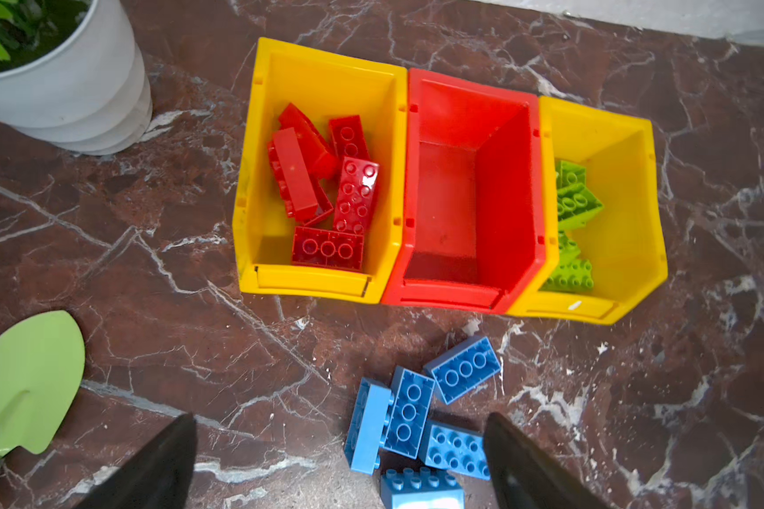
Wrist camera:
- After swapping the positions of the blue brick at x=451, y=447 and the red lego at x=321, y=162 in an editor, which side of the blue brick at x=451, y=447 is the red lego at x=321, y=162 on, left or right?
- Right
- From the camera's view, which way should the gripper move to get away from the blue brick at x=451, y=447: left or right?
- Left
